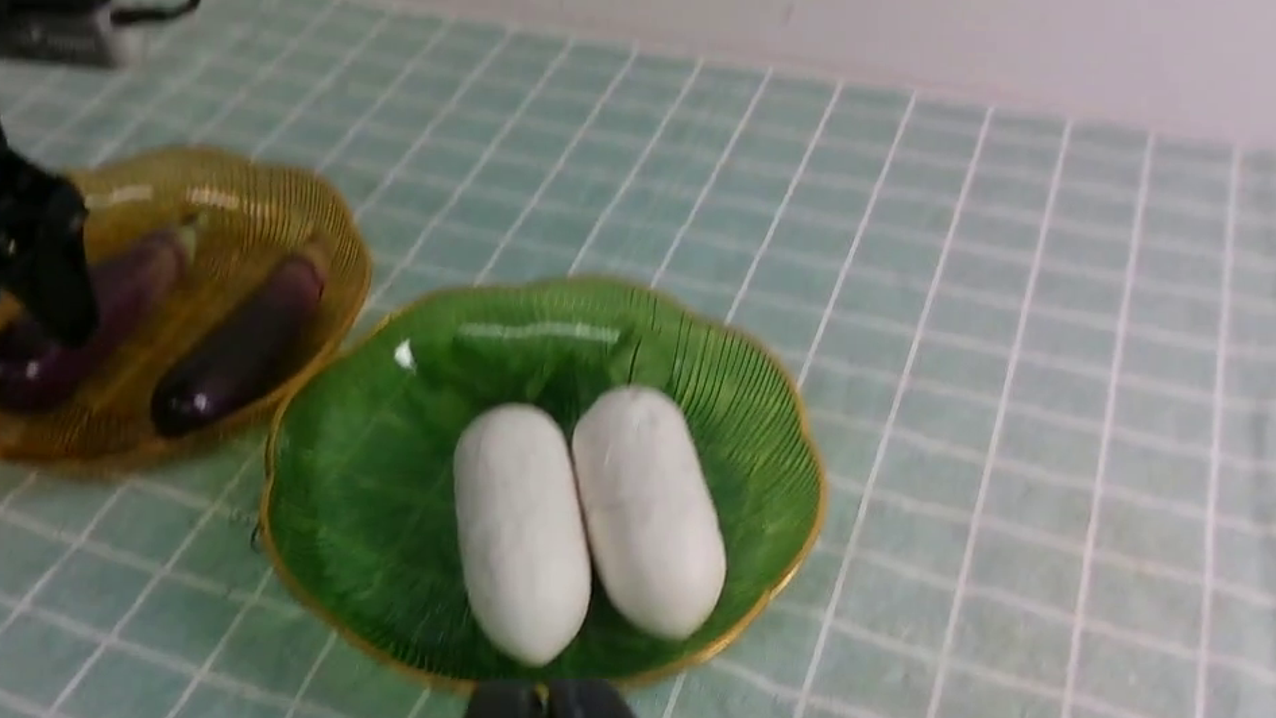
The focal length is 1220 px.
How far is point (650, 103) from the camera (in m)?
0.820
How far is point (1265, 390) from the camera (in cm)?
59.8
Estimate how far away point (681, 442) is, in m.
0.534
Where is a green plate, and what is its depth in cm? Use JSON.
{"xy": [536, 344], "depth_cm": 61.6}
